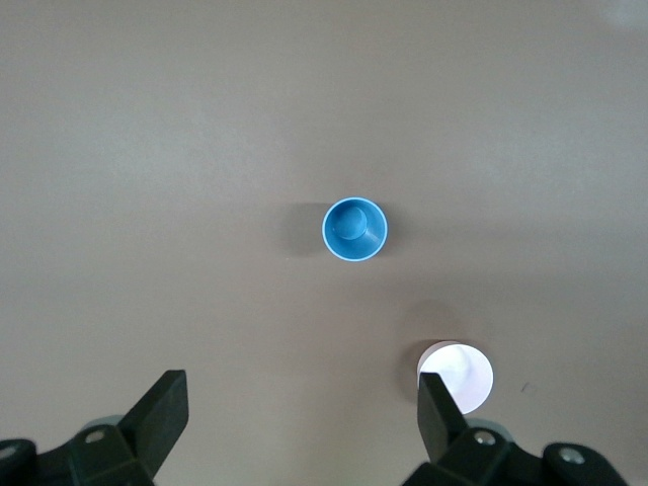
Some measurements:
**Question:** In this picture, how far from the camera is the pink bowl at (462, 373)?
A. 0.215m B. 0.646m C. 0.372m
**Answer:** B

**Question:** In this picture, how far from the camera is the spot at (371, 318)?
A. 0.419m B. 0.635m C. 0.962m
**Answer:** B

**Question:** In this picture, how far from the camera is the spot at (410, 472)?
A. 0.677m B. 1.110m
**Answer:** A

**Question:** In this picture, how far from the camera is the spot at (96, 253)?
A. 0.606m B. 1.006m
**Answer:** A

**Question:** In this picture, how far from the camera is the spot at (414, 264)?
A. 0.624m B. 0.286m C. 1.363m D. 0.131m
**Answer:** A

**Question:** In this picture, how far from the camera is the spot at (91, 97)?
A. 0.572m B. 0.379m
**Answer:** A

